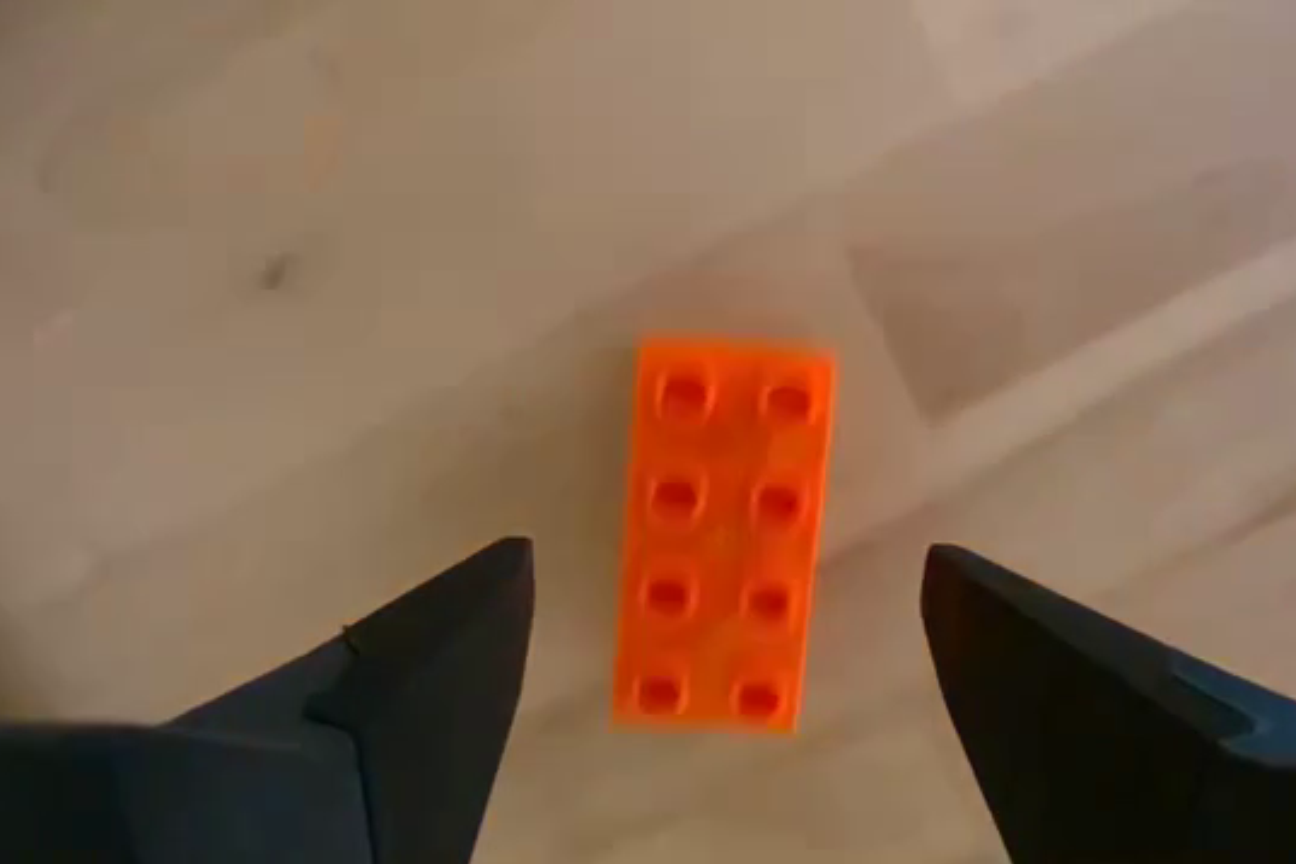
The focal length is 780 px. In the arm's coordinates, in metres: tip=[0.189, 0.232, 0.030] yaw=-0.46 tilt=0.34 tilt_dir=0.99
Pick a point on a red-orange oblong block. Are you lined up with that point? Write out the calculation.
Red-orange oblong block: at (722, 532)
Where the gripper would land: (713, 552)
Gap right in the picture ≈ 0.002 m
Gap up in the picture ≈ 0.003 m
Picture right, in the arm's axes = (cos(yaw), sin(yaw)) = (cos(-0.46), sin(-0.46)) = (0.896, -0.444)
Picture up, in the arm's axes = (-sin(yaw), cos(yaw)) = (0.444, 0.896)
Move = gap right * picture right + gap up * picture up = 0.002 * (0.896, -0.444) + 0.003 * (0.444, 0.896) = (0.003, 0.002) m
New position = tip + move = (0.189, 0.232) + (0.003, 0.002) = (0.192, 0.234) m
Distance to move = sqrt(0.003^2 + 0.002^2) = 0.004 m
Lined up (within 0.02 m)? 0.004 < 0.02, so yes
